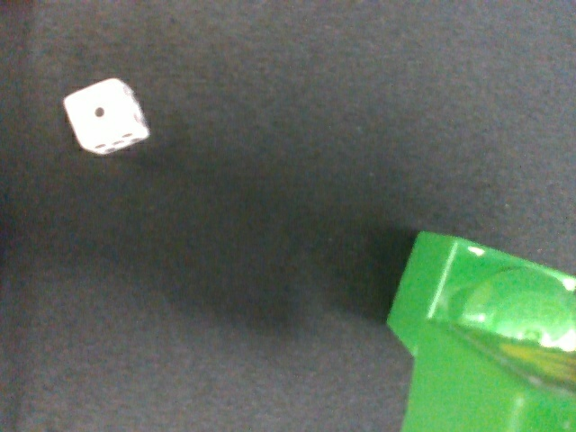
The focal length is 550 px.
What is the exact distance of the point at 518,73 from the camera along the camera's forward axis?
0.553ft

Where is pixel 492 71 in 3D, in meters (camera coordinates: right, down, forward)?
(0.062, -0.044, 0.169)

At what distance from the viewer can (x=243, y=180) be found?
17.0 centimetres

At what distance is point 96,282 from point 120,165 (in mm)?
37

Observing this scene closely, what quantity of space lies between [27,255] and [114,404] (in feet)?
0.176

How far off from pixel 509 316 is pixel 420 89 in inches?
3.07

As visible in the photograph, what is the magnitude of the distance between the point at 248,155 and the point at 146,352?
6.9cm

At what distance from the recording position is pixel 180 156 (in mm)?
170

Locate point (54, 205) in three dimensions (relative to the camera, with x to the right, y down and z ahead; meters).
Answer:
(-0.073, -0.003, 0.171)

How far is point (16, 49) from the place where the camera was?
0.171 metres

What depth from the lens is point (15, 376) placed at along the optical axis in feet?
0.562

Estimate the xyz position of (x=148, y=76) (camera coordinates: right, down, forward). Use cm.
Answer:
(-4.3, -4.4, 17.0)

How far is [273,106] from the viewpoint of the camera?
17.0cm

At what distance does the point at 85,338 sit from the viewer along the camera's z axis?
0.171 meters

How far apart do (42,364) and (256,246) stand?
75 mm

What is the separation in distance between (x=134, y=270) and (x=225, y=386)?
0.046 meters

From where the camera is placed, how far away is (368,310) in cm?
17.0

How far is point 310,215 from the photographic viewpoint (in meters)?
0.170
